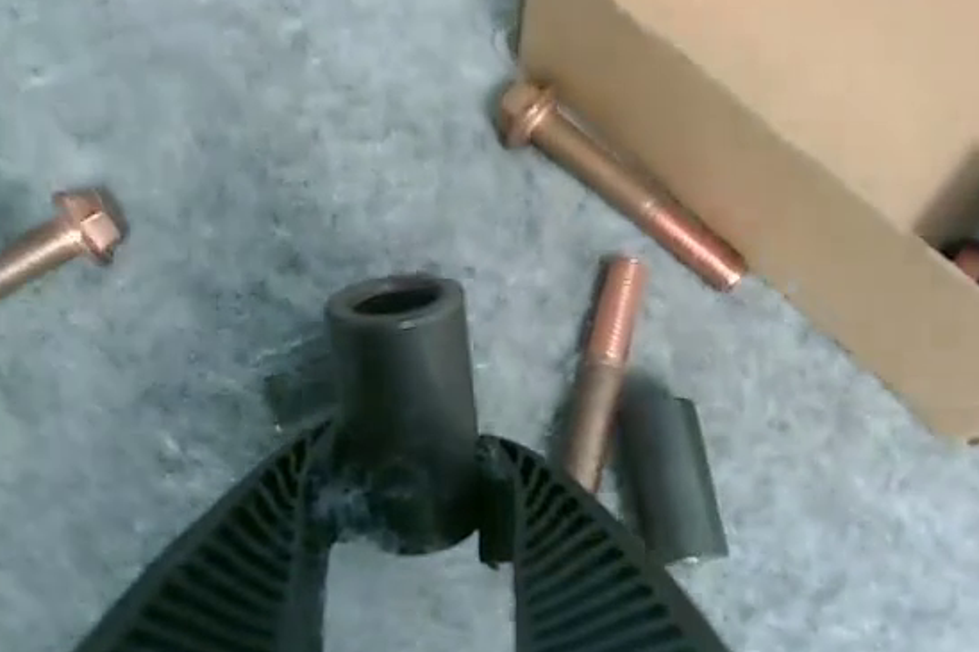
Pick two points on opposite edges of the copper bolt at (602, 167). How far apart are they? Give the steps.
Actual size ≈ 7.3 cm
Endpoints: (502, 99), (744, 265)
Size in pixels = √((744 − 502)² + (265 − 99)²) = 293 px
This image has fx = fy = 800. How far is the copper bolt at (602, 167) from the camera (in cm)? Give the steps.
Distance = focal length × actual size / size in pixels = 800 × 7.3 / 293 = 19.9 cm
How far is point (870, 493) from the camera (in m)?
0.184
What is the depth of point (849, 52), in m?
0.226
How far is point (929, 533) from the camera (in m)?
0.181
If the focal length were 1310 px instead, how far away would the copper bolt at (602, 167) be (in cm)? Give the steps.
Distance = focal length × actual size / size in pixels = 1310 × 7.3 / 293 = 32.6 cm
